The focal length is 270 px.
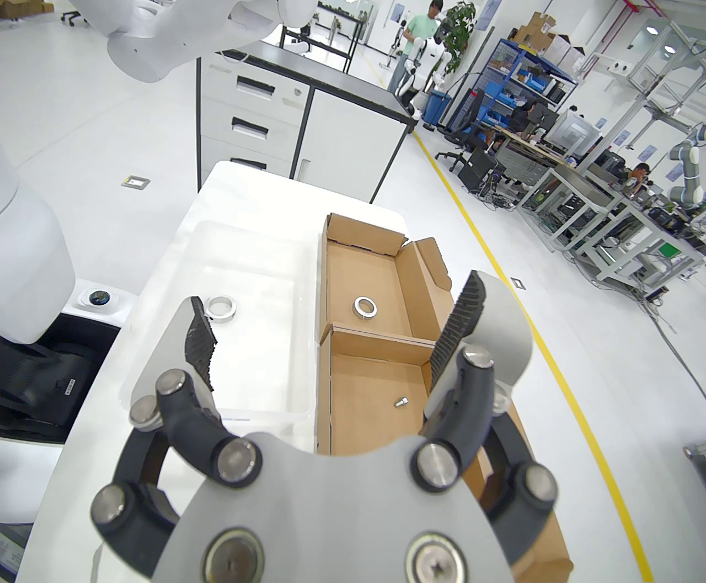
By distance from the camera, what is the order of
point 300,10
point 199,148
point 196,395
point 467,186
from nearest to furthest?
point 196,395
point 300,10
point 199,148
point 467,186

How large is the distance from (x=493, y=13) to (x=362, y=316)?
5998mm

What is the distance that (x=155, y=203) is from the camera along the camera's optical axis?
159.9 cm

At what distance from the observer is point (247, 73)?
83.9 centimetres

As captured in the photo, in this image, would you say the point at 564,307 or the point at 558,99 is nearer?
the point at 564,307

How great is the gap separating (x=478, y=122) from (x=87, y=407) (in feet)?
16.47

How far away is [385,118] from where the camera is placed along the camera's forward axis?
946 millimetres

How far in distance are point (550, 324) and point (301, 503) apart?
2.70 m

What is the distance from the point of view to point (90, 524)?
239 millimetres

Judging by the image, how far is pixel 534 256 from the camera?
2.88 meters

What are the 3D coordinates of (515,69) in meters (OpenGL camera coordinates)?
(2.792, 3.350, -3.920)

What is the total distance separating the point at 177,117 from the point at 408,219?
230.4 centimetres

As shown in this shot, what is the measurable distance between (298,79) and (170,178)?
1.39m

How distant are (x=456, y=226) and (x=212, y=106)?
7.882ft

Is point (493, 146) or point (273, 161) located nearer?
point (273, 161)

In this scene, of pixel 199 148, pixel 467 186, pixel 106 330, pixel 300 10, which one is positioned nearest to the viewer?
pixel 300 10

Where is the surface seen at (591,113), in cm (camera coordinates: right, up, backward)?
(430.1, 285.6, -410.3)

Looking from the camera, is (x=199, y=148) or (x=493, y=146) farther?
(x=493, y=146)

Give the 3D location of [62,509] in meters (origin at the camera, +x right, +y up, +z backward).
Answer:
(-0.279, -0.230, -0.237)

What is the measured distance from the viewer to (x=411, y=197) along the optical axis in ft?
9.20

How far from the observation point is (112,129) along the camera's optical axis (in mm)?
1972

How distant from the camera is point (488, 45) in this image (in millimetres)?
4046

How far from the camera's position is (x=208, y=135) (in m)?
0.97
